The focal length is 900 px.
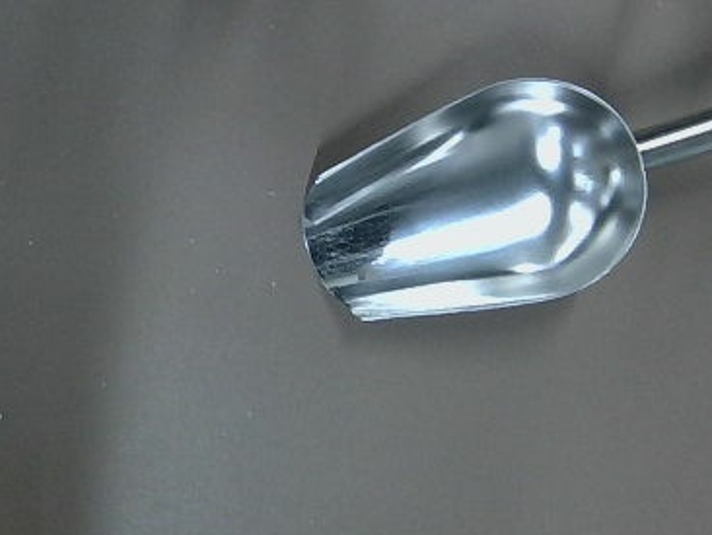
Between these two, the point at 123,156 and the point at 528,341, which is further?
the point at 528,341

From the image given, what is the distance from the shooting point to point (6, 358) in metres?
0.41

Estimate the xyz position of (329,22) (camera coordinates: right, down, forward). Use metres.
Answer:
(-0.012, -0.114, 0.414)

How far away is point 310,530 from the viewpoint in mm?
444

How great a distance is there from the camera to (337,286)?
0.42 m

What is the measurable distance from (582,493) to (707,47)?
0.22 metres

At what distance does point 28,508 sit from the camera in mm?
423

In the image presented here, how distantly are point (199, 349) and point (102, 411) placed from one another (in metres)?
0.06

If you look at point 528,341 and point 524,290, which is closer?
point 524,290

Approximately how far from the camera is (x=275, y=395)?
433 millimetres

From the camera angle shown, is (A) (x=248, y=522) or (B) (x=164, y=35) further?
(A) (x=248, y=522)

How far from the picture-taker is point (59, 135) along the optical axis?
403mm

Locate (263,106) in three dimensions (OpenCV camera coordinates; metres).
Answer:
(-0.043, -0.075, 0.415)

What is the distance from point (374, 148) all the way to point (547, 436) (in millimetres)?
168

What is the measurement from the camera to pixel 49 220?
40.7 cm

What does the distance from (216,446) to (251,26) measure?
200mm

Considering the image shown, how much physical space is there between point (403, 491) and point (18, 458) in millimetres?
186

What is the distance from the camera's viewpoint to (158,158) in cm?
41.1

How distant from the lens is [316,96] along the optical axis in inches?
16.43

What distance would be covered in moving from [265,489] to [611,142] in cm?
22.6

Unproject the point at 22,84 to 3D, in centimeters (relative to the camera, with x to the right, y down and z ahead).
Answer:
(-15.3, -8.4, 39.7)
